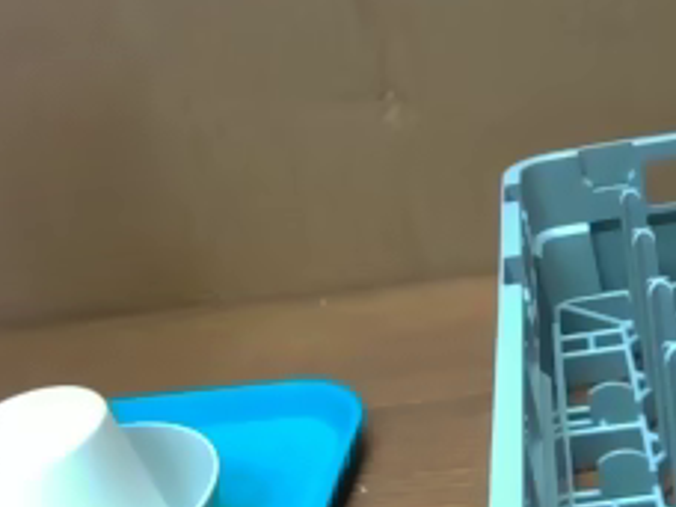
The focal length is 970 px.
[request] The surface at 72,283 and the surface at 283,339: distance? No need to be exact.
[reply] About 0.19 metres.
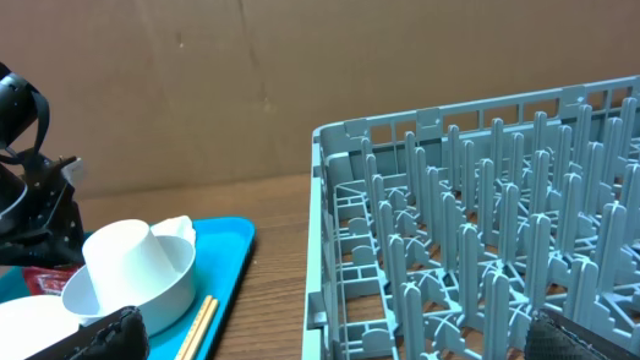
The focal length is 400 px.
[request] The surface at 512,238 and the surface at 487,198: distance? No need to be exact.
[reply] About 0.06 metres.
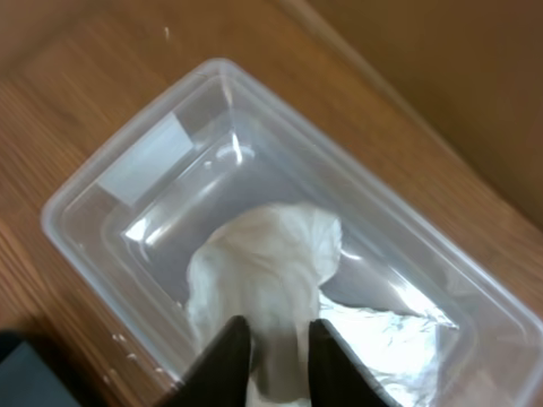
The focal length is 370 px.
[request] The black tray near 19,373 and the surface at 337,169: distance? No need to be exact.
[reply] About 0.33 metres.
